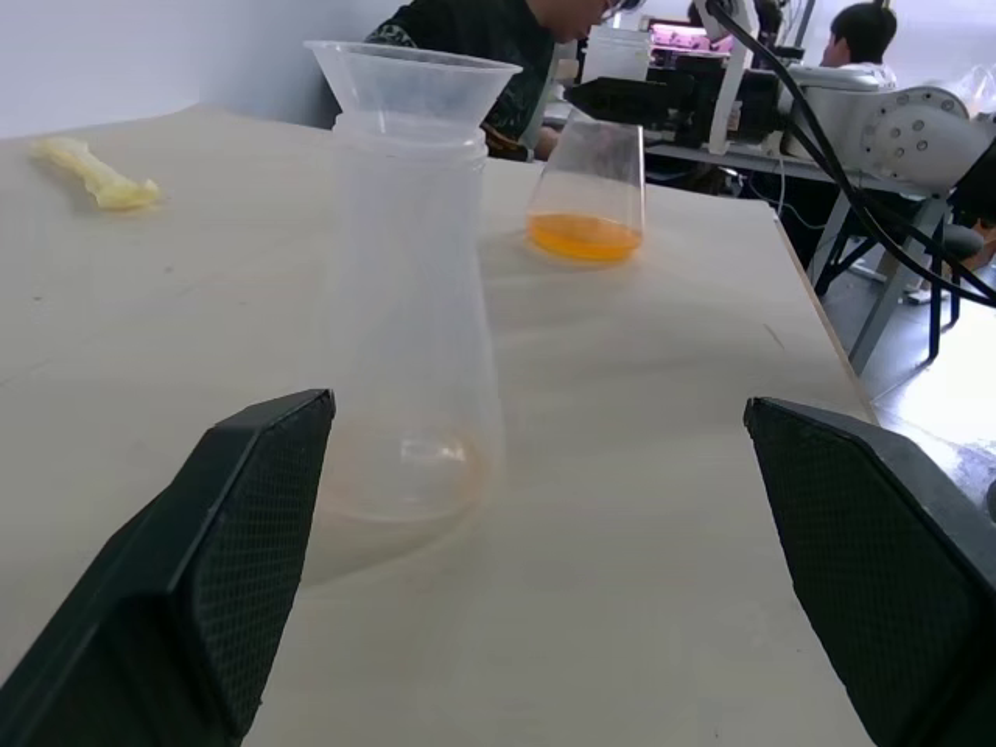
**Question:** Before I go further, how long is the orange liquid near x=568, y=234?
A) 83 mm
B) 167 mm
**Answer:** A

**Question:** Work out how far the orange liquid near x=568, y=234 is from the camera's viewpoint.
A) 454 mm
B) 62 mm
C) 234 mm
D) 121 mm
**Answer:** A

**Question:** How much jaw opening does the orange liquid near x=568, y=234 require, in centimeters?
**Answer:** 3.1 cm.

